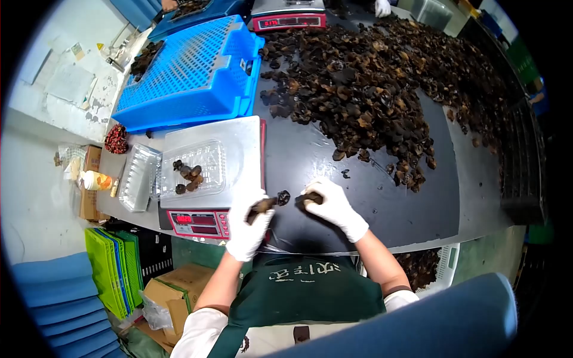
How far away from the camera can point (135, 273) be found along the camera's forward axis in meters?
0.86

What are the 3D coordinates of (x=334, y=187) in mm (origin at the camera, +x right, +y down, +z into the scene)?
(119, 13, 390)

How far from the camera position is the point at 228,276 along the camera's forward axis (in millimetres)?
306

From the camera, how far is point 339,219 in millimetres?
364

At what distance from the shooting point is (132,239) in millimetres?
953

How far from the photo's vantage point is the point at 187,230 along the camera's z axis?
1.542 feet

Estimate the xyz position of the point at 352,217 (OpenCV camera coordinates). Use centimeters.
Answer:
(15.5, 7.7, 36.6)

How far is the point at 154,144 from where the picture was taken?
0.59 metres

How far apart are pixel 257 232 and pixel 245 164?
6.50 inches

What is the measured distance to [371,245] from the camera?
0.34 m

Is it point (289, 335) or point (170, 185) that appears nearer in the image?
point (289, 335)

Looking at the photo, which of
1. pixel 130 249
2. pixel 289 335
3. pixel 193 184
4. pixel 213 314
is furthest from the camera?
pixel 130 249

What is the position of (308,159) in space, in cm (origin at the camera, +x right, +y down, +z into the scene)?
(7.8, -6.0, 49.4)

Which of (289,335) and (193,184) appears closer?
(289,335)

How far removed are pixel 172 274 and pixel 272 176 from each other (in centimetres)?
104.8

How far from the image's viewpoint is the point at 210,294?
0.31 m

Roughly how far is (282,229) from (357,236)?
0.20 meters

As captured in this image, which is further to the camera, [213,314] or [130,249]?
[130,249]

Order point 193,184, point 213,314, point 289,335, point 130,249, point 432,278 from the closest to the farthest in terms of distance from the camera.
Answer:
1. point 289,335
2. point 213,314
3. point 193,184
4. point 432,278
5. point 130,249

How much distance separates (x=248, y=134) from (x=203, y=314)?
397mm

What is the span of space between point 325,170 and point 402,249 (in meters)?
0.35

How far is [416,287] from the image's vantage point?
65.7cm

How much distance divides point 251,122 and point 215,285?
371mm
